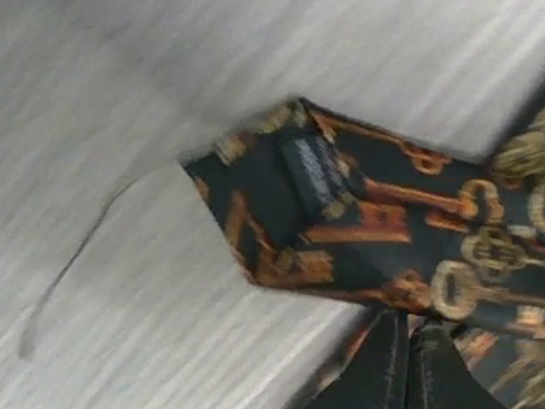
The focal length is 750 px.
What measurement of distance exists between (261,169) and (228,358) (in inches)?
2.15

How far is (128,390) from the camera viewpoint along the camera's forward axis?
6.92 inches

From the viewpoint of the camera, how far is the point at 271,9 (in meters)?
0.133

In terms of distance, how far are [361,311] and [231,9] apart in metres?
0.075

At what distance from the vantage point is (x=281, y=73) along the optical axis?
0.140m

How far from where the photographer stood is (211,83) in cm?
13.9

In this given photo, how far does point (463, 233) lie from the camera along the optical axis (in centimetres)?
14.5

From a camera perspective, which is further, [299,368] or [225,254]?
[299,368]

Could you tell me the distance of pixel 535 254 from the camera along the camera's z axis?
0.504 feet

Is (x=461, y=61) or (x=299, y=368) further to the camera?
(x=299, y=368)

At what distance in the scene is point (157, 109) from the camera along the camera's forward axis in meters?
0.141

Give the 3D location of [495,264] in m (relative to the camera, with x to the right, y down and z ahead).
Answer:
(0.046, 0.012, 0.147)

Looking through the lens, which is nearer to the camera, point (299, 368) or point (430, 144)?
point (430, 144)

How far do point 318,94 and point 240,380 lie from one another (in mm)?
74

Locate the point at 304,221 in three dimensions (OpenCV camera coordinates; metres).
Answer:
(0.006, 0.003, 0.137)

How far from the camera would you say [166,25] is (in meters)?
0.133

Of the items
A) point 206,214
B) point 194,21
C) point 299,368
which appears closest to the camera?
point 194,21

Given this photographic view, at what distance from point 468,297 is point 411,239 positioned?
0.017 meters

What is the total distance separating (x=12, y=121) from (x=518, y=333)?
0.104 m

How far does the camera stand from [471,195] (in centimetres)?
14.9

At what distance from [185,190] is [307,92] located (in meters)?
0.031

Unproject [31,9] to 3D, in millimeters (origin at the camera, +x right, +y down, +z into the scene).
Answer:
(-37, -31, 129)

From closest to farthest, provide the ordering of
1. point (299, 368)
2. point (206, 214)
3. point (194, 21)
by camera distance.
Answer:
1. point (194, 21)
2. point (206, 214)
3. point (299, 368)
